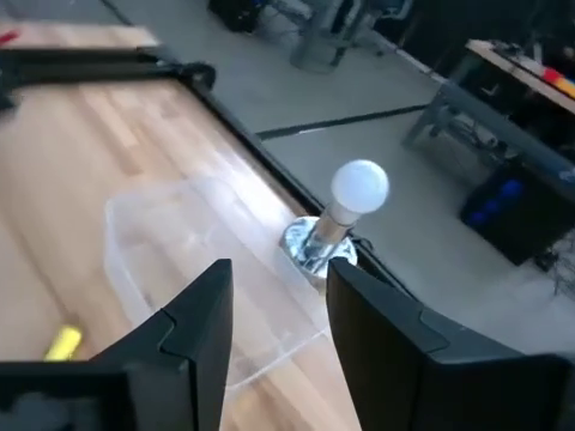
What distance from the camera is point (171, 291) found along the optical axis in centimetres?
38.6

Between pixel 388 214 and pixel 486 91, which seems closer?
pixel 388 214

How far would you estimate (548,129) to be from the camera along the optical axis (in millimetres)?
2648

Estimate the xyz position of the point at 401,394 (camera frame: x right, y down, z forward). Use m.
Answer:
(0.019, 0.031, 0.069)

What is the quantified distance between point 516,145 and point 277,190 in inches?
98.77

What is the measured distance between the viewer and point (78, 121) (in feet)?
1.630

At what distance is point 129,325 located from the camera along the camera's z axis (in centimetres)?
34.2

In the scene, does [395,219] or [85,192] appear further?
[395,219]

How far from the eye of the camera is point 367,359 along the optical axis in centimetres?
8.2

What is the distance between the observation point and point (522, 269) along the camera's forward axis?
253.3 cm

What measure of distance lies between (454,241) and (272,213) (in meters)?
2.158

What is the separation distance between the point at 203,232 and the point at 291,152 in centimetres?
194.0

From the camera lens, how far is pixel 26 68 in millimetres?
501

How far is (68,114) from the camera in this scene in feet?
1.634

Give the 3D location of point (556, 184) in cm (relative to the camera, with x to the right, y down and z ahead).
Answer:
(150.3, -17.2, 232.5)

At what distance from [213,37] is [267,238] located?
9.925 ft

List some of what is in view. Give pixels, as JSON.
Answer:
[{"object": "clear plastic tub", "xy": [192, 250]}]

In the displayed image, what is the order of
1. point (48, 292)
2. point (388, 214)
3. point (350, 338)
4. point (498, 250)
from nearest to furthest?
1. point (350, 338)
2. point (48, 292)
3. point (388, 214)
4. point (498, 250)
